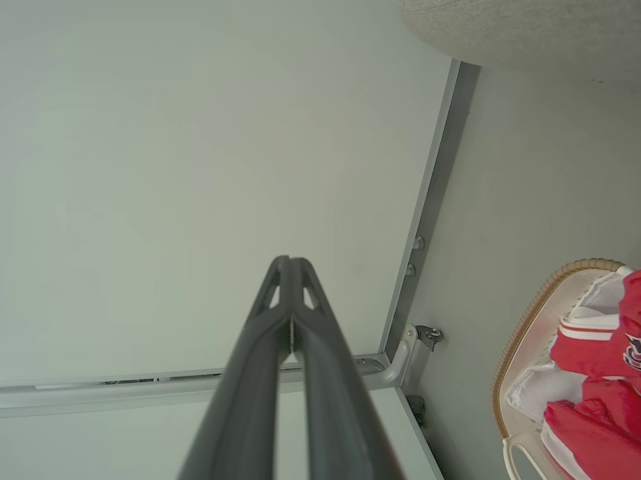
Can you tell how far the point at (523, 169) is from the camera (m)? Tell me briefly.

The depth is 0.654 m.

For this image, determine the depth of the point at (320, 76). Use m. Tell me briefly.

The point at (320, 76) sits about 0.665 m away.

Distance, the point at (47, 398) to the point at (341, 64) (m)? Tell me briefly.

The distance is about 1.117 m.

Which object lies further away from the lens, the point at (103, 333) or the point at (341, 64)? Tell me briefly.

That would be the point at (103, 333).

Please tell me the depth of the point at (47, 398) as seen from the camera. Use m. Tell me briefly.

Depth: 0.787 m.

